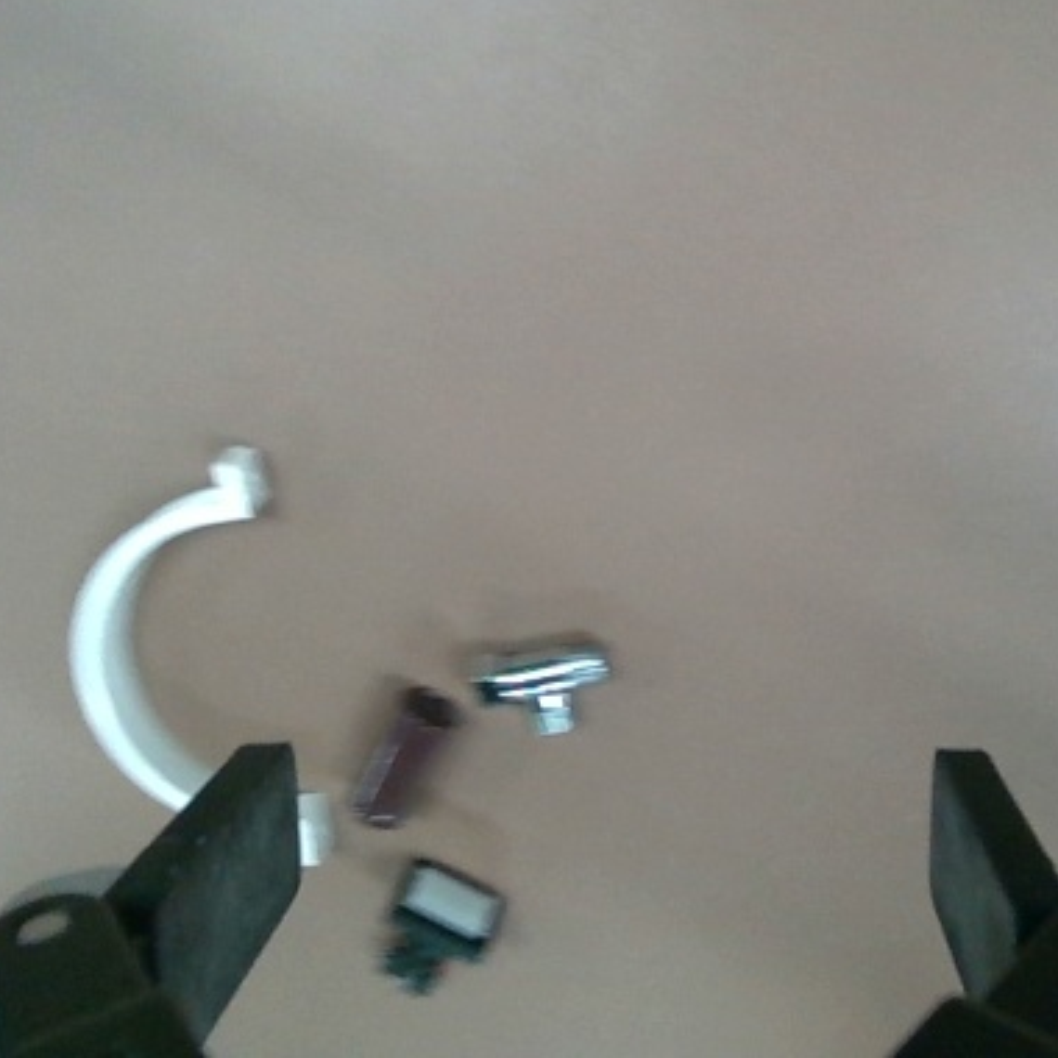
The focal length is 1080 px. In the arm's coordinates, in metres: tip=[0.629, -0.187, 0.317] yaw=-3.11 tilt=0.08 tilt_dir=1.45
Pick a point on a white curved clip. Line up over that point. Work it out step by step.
White curved clip: at (132, 736)
Where the gripper would land: (667, 422)
Offset right in the picture ≈ -0.255 m
Offset up in the picture ≈ -0.144 m
Picture right, in the arm's axes = (cos(yaw), sin(yaw)) = (cos(-3.11), sin(-3.11)) = (-1.000, -0.032)
Picture up, in the arm's axes = (-sin(yaw), cos(yaw)) = (0.032, -1.000)
Move = offset right × picture right + offset up × picture up = -0.255 × (-1.000, -0.032) + (-0.144) × (0.032, -1.000) = (0.250, 0.152) m
Target = tip + move = (0.629, -0.187) + (0.250, 0.152) = (0.879, -0.035) m
Length of the move = √(0.250² + 0.152²) = 0.293 m
Lined up before moving (within 0.02 m)? 0.293 ≥ 0.02, so no
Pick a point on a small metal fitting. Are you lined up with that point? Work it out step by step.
Small metal fitting: at (535, 675)
Where the gripper would land: (667, 422)
Offset right in the picture ≈ -0.062 m
Offset up in the picture ≈ -0.113 m
Picture right, in the arm's axes = (cos(yaw), sin(yaw)) = (cos(-3.11), sin(-3.11)) = (-1.000, -0.032)
Picture up, in the arm's axes = (-sin(yaw), cos(yaw)) = (0.032, -1.000)
Move = offset right × picture right + offset up × picture up = -0.062 × (-1.000, -0.032) + (-0.113) × (0.032, -1.000) = (0.058, 0.115) m
Target = tip + move = (0.629, -0.187) + (0.058, 0.115) = (0.687, -0.072) m
Length of the move = √(0.058² + 0.115²) = 0.129 m
Lined up (within 0.02 m)? 0.129 ≥ 0.02, so no
